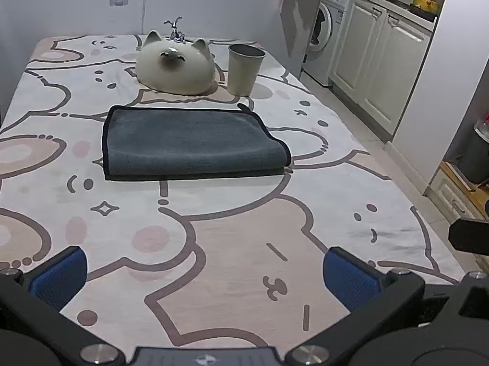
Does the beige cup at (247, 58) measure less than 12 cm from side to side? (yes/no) yes
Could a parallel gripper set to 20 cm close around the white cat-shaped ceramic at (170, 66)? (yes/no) yes
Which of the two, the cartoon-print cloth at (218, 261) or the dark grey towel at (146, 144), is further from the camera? dark grey towel
